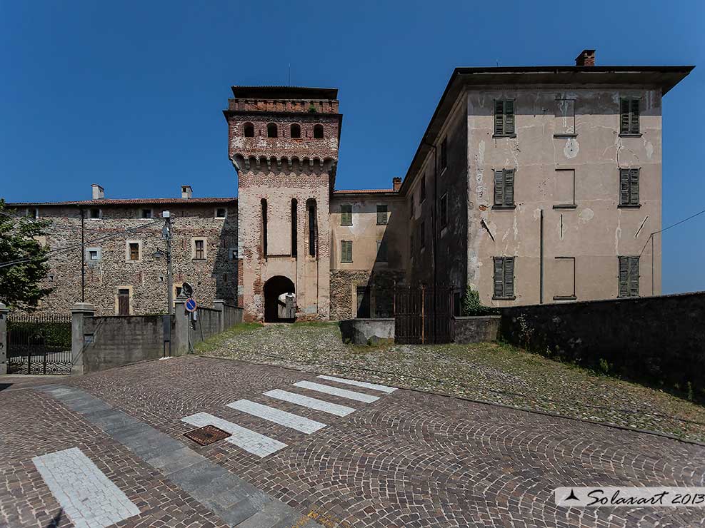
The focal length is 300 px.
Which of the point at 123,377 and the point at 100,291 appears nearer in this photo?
the point at 123,377

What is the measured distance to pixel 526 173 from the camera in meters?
13.2

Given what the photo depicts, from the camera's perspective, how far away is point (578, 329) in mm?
8715

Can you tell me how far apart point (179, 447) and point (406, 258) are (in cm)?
2064

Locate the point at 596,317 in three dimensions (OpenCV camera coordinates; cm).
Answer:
(633, 139, 826)

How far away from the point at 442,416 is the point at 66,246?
30.4 m

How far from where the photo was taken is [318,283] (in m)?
21.0

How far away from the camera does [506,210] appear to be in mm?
13112

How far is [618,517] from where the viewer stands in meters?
2.79

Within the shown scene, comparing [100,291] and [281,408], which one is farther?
[100,291]

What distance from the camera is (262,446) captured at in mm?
3908

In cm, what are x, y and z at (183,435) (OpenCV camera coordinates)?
(-241, 243, 420)

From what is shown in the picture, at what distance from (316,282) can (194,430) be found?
1672 centimetres

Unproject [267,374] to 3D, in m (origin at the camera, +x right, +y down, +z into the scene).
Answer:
(-2.14, 2.75, 7.50)

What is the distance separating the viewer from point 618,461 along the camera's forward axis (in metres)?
3.68

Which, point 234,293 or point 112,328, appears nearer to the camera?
point 112,328

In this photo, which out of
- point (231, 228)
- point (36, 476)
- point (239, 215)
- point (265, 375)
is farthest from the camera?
point (231, 228)

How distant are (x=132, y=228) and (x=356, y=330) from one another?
73.5 feet

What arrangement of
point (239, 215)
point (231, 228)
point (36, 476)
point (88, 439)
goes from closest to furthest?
point (36, 476)
point (88, 439)
point (239, 215)
point (231, 228)

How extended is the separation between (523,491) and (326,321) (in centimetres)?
1808

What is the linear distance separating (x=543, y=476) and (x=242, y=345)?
1077 cm

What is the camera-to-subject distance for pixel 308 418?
15.7 feet

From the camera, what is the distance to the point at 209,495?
295 centimetres
